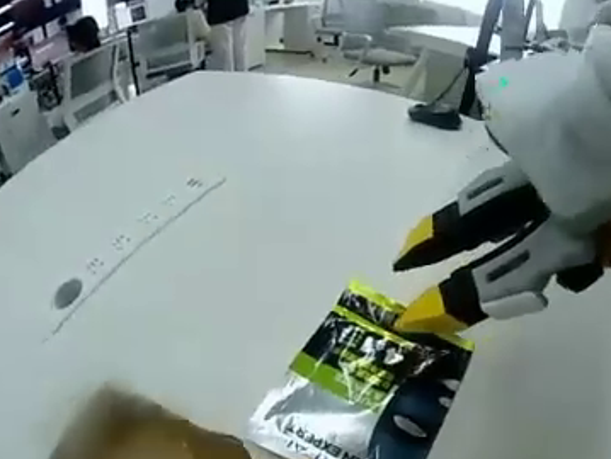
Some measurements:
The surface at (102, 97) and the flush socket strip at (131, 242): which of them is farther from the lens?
The surface at (102, 97)
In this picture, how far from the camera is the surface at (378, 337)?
Around 26.9 centimetres
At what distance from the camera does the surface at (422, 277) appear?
Around 31.8 centimetres
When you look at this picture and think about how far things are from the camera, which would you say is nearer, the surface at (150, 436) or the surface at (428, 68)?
The surface at (150, 436)
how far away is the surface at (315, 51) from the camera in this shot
Around 377.7 centimetres
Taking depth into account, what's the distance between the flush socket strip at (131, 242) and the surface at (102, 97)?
Around 219.5 centimetres
